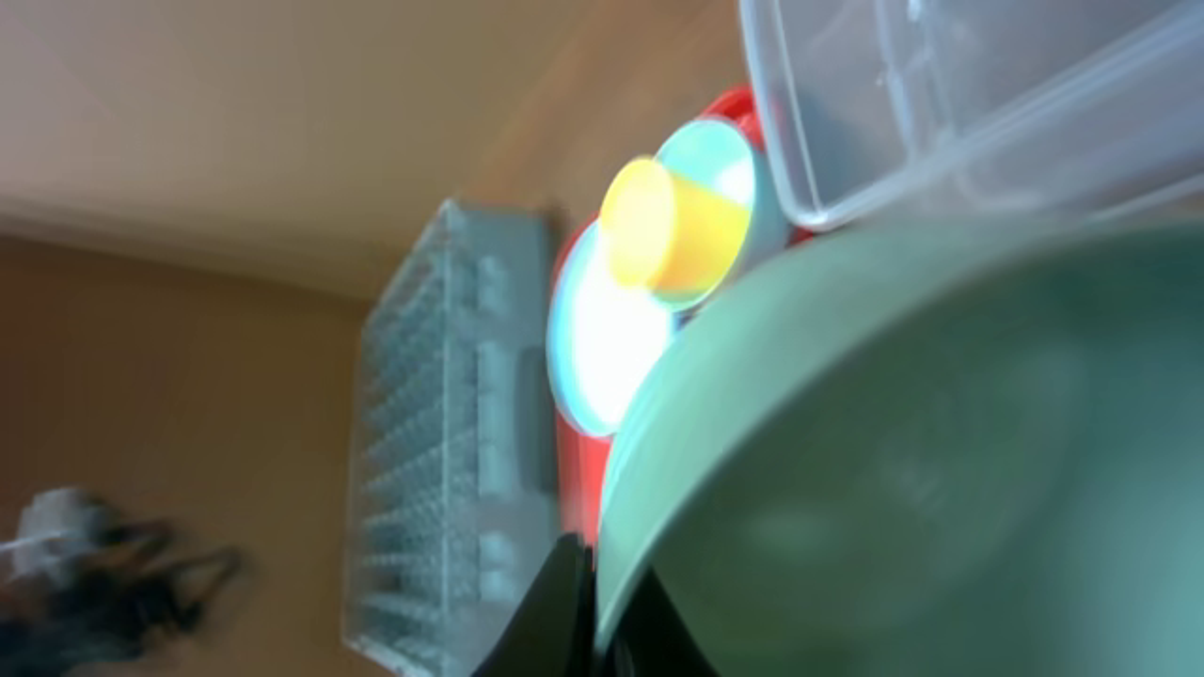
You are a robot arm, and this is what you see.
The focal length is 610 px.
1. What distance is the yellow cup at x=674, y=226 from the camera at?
approx. 33.0 cm
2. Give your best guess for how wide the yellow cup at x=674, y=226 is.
approx. 6.5 cm
